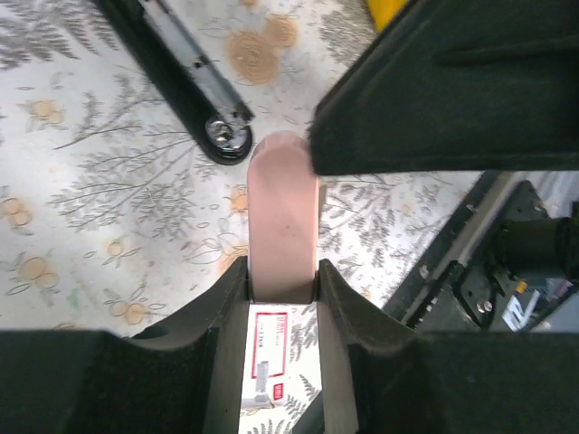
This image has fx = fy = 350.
Along the optical axis, pixel (399, 275) is offset behind pixel (401, 114) by 248 mm.
The scene depth at pixel (67, 65) is 218 mm.
Of pixel (96, 127) and pixel (468, 15), the one with the larger depth is pixel (96, 127).
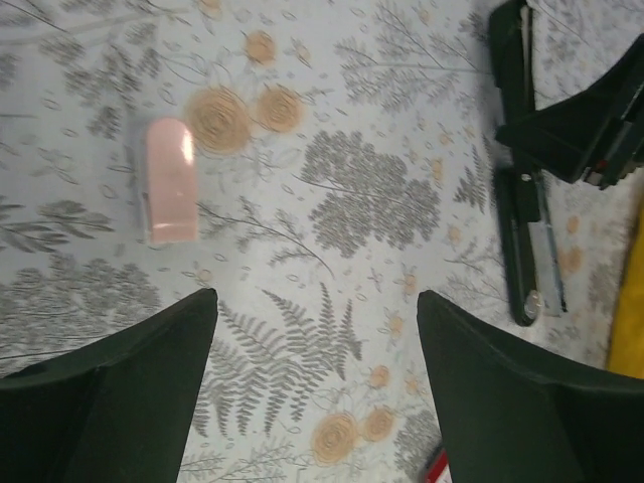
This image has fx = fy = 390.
Along the optical axis, pixel (379, 469) is offset behind pixel (302, 200) by 51 mm.
The scene depth at pixel (553, 466) is 65 mm.
Of pixel (277, 222) and pixel (439, 40), the one with the larger depth is pixel (439, 40).
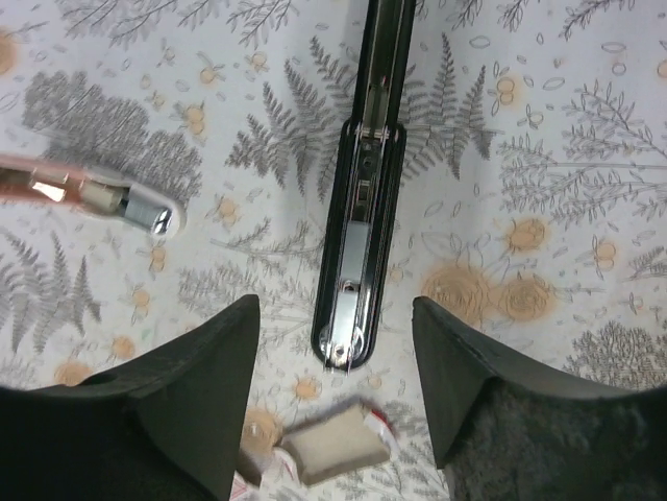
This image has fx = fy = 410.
Along the optical axis, pixel (246, 477) is offset behind pixel (499, 405) by 230 mm.
The scene depth at pixel (253, 389) is 289 mm.
Of pixel (613, 214) and pixel (269, 485), the one with the larger depth is pixel (269, 485).
